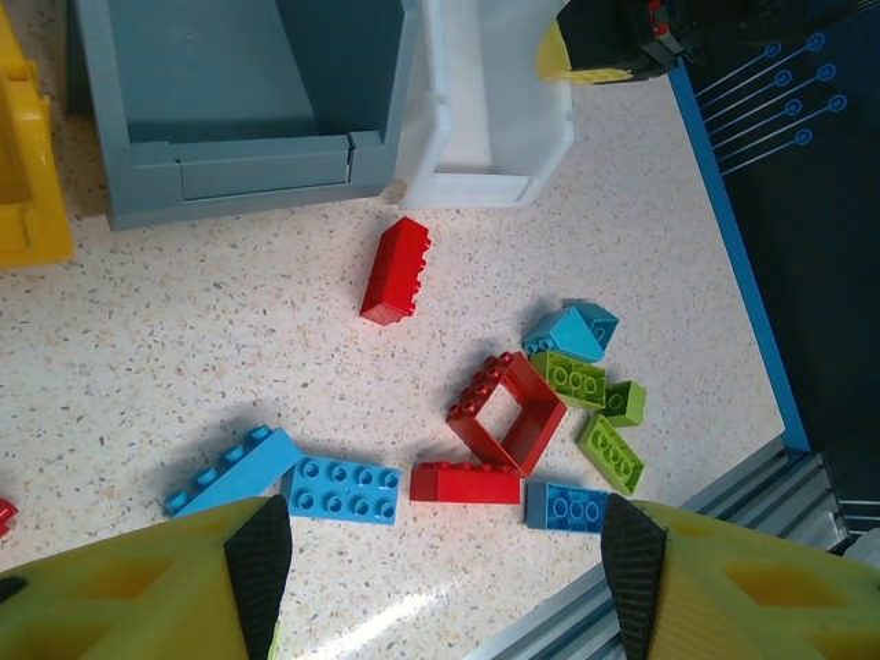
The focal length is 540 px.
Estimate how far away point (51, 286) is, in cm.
25.5
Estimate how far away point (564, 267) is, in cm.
46.3
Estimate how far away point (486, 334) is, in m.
0.398
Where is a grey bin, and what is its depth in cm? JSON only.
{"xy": [237, 106], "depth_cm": 32.6}
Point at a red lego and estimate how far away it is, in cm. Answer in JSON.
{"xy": [399, 264], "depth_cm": 33.3}
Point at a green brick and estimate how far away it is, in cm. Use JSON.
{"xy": [602, 446], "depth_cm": 42.8}
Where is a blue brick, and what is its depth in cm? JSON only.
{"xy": [557, 508], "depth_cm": 37.9}
